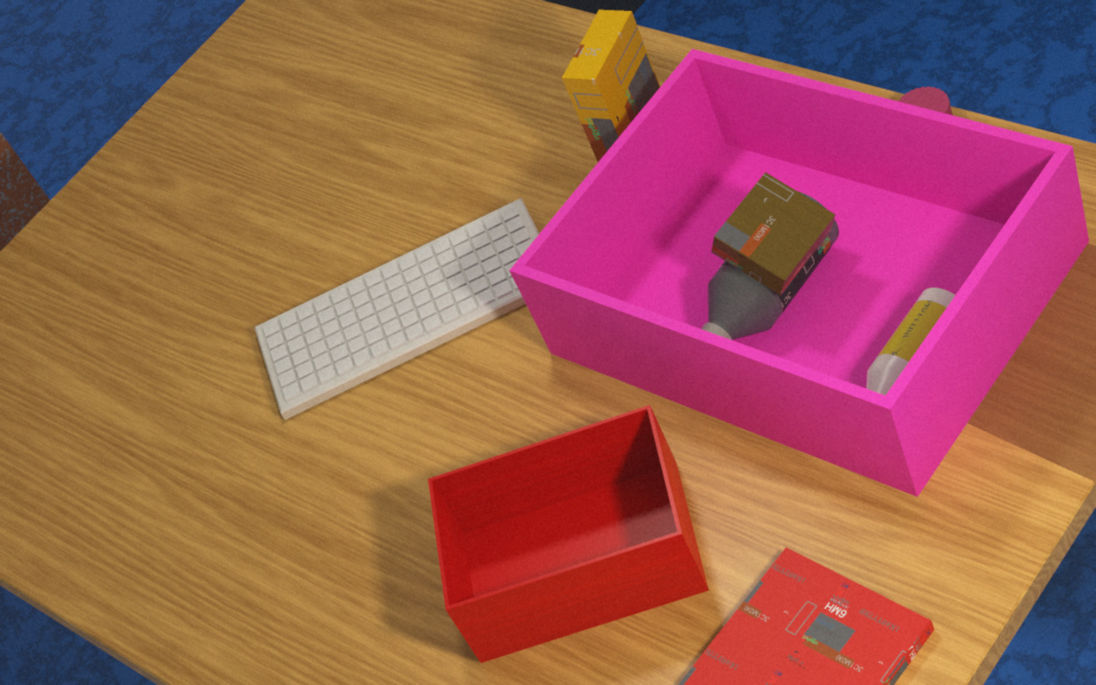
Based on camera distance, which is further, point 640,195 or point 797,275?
point 640,195

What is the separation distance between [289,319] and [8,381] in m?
0.334

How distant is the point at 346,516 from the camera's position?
1.799m

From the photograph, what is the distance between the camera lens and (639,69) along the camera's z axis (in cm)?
189.5

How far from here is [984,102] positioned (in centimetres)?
297.0

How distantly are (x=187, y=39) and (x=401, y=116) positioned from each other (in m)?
1.724

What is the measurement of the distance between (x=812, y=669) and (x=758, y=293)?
361 mm

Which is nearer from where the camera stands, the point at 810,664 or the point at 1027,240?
the point at 810,664

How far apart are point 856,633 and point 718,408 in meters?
0.265

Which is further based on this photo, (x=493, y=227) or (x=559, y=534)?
(x=493, y=227)

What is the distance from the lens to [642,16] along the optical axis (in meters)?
3.360

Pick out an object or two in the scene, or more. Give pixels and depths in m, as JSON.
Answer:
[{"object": "keyboard", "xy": [396, 310], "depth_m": 1.932}]

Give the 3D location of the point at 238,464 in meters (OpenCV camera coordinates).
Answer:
(-0.298, 0.117, 1.886)

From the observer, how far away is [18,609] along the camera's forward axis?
2938mm

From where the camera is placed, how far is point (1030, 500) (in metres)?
1.576

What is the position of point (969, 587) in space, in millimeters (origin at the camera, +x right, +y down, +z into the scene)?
(332, 193, 1543)

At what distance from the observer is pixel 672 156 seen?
6.189 feet

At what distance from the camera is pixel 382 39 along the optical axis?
2.246 metres
